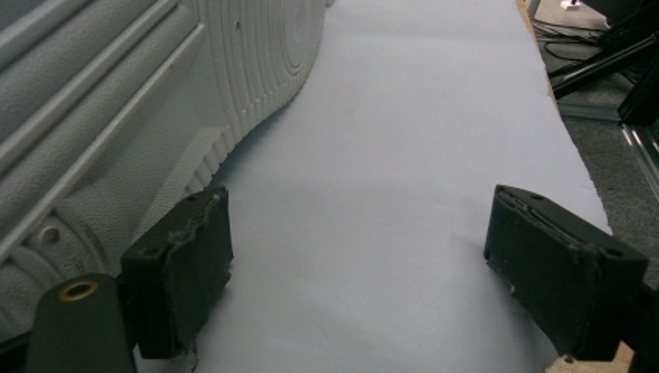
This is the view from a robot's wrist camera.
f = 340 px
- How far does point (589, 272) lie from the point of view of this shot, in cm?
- Somewhere near 6.1 centimetres.
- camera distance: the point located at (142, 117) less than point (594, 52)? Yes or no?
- Yes.
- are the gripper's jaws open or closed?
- open
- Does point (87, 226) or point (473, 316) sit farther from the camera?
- Farther: point (473, 316)
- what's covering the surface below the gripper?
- a pale, plain sheet
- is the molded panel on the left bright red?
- no, it's grey
